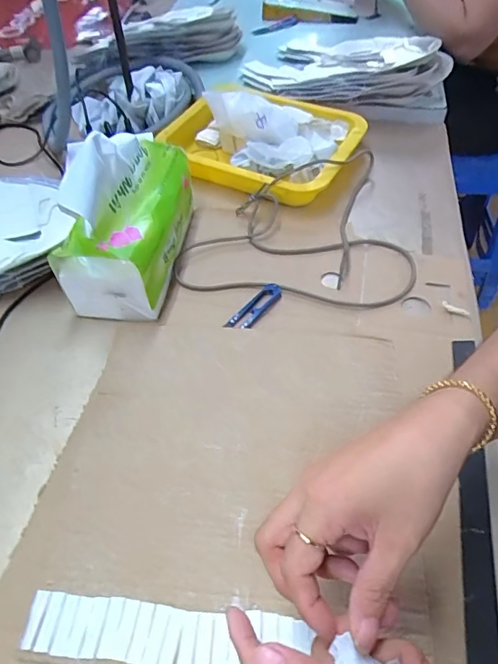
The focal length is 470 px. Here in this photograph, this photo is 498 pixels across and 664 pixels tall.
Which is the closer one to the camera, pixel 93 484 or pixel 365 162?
pixel 93 484

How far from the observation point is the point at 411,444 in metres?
0.26

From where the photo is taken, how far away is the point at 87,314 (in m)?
0.51

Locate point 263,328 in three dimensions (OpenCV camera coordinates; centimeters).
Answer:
(1.5, -0.4, 48.6)

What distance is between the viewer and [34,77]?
864 millimetres

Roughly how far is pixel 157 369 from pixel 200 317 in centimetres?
7.9

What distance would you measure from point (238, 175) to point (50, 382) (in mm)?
338

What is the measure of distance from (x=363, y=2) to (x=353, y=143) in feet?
1.74

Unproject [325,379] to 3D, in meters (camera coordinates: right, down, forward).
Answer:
(0.071, 0.044, 0.439)

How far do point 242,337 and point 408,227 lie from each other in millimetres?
261

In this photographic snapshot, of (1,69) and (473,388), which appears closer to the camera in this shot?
(473,388)

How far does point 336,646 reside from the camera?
24.8cm

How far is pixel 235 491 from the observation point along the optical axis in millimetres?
381

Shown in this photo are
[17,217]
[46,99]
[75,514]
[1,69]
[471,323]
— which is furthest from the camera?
[1,69]

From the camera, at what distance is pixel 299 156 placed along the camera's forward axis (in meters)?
0.58

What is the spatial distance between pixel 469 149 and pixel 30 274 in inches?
36.65

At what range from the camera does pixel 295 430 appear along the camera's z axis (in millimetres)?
412

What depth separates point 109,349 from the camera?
1.549 feet

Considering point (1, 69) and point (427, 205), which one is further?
point (1, 69)

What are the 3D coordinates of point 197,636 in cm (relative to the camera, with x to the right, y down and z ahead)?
(-3.5, 20.7, 32.1)

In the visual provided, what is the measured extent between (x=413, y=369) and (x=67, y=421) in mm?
327

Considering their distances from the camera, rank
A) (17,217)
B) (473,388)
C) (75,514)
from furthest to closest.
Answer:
(17,217), (75,514), (473,388)

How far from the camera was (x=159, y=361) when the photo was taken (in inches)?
18.11
